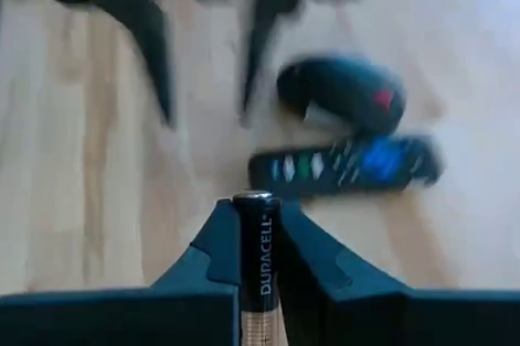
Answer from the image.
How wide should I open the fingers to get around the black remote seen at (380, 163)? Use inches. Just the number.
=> 1.6
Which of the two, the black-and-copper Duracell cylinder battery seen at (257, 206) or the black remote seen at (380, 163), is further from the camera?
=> black remote
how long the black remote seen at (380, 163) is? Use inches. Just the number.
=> 5.8
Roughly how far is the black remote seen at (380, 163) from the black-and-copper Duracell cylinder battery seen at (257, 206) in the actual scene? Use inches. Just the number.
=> 8.0
